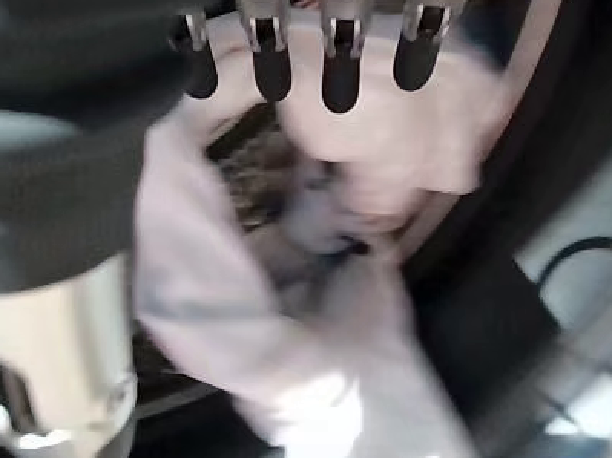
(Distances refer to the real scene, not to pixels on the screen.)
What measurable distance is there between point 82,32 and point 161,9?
10 mm

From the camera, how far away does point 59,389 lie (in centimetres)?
7.5

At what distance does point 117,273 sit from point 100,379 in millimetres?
20

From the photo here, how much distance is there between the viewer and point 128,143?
59 mm

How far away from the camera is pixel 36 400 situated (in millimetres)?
74

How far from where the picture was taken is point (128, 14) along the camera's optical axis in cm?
5.1

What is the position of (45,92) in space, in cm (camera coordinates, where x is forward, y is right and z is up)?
(4.9, -2.7, 1.4)

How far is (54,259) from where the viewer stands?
0.062m

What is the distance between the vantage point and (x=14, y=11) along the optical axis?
4.2 centimetres

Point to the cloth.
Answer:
(319,278)

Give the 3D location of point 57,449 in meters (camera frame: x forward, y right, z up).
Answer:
(0.081, -0.042, -0.037)

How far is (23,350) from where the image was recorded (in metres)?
0.068

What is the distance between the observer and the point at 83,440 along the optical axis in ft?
0.273
